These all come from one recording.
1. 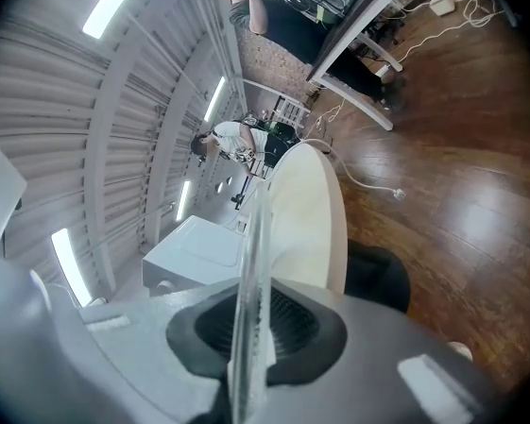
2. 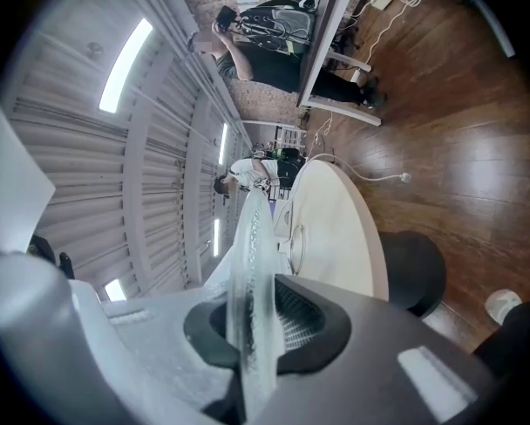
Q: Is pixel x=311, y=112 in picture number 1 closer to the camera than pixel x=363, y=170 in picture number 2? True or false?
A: false
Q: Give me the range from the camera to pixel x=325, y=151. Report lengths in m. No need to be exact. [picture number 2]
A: 2.0 metres
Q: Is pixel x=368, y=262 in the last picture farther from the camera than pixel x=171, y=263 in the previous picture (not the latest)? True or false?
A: false
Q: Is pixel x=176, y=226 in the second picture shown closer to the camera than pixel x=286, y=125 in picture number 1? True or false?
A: false
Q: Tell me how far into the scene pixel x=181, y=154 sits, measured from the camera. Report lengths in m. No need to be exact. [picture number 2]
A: 2.5 metres
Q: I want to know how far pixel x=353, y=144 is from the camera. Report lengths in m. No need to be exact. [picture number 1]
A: 1.2 metres
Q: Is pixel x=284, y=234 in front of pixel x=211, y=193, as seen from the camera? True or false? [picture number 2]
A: true
